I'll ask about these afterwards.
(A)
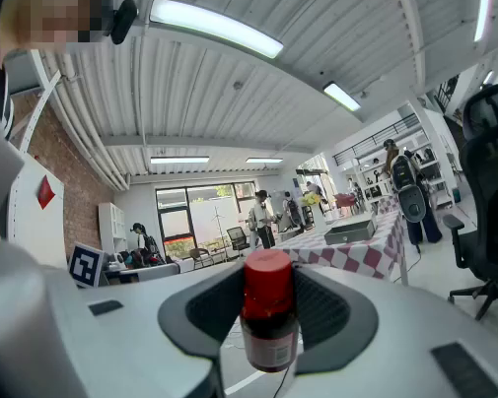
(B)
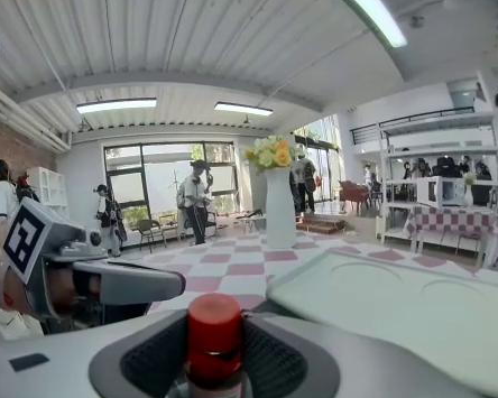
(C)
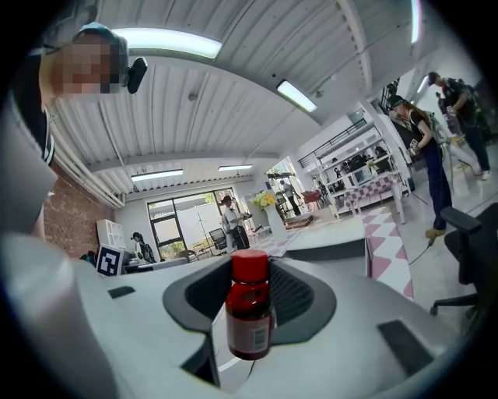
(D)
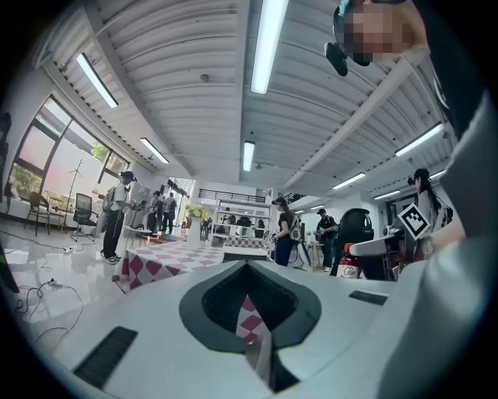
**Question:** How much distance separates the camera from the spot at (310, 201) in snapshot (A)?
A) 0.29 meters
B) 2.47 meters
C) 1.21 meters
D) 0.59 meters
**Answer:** C)

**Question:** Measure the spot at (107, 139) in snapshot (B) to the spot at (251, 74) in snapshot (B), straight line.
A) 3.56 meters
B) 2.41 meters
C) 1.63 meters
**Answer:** A)

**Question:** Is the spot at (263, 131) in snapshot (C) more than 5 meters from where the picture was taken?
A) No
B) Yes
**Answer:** A)

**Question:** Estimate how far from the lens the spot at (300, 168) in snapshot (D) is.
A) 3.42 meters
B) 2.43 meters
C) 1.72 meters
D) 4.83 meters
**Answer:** A)

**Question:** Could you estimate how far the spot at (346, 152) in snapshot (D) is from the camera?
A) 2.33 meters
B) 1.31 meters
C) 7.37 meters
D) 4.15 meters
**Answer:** A)

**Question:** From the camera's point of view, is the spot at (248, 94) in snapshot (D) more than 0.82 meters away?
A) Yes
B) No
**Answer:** A)

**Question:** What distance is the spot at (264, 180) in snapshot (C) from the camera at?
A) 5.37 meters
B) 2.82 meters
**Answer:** A)

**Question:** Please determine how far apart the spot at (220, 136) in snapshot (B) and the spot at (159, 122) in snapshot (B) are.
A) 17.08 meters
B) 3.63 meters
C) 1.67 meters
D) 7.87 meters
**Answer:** C)

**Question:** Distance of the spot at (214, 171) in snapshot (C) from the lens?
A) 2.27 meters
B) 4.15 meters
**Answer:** B)

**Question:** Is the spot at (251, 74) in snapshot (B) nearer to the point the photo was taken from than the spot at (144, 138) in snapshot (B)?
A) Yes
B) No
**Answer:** A)

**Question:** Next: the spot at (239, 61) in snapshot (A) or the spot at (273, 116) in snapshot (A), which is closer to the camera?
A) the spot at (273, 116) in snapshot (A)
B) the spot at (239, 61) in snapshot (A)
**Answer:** B)

